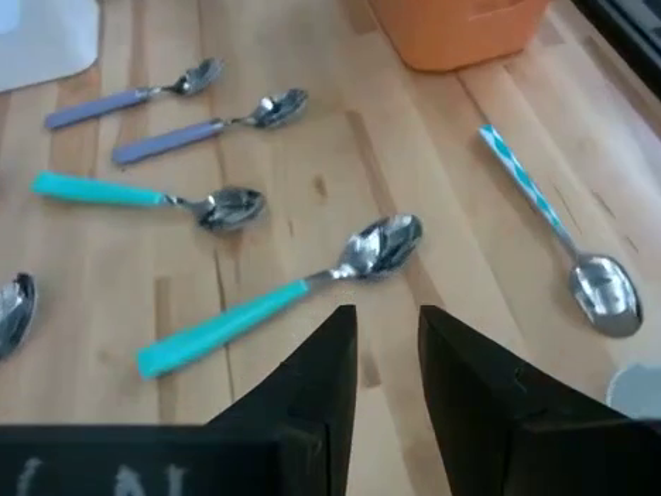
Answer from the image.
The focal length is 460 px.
how far left-right is the teal handle located at (191, 344) relative to the hand
Round it. Don't use digits.
=> Eleven centimetres left
What's the image-vertical offset of the teal handle located at (191, 344) from the gripper's line in the wrist camera? Round it. Don't use digits.
=> Nine centimetres down
tcp to the teal-handled spoon located at (379, 248) along the approach axis, how far
Round it. Don't use digits.
=> Eighteen centimetres
